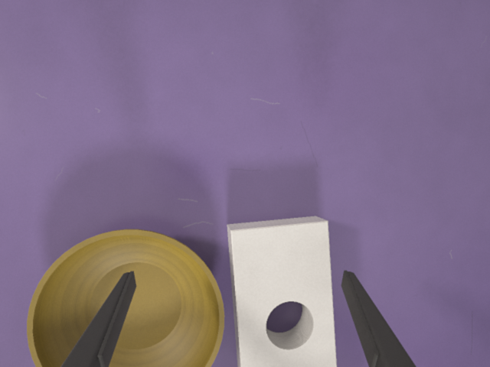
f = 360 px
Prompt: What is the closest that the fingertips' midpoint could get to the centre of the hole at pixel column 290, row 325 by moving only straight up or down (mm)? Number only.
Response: 41

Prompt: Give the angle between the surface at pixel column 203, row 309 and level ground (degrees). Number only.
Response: 42

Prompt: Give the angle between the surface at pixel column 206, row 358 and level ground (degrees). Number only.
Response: 75

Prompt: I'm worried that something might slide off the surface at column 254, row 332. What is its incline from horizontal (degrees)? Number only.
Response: 0

